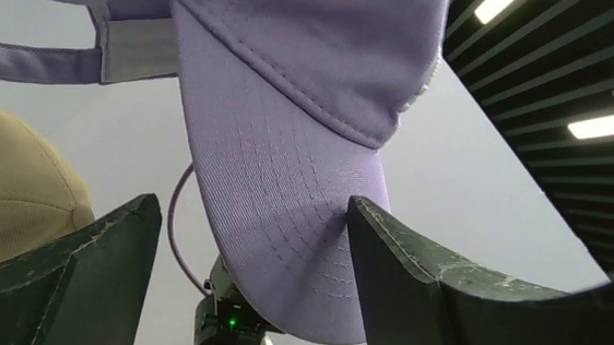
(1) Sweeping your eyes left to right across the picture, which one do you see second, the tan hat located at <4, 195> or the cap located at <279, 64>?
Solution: the cap
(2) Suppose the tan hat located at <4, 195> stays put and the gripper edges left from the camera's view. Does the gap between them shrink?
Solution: yes
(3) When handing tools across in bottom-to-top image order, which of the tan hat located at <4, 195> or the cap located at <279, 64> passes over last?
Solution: the cap
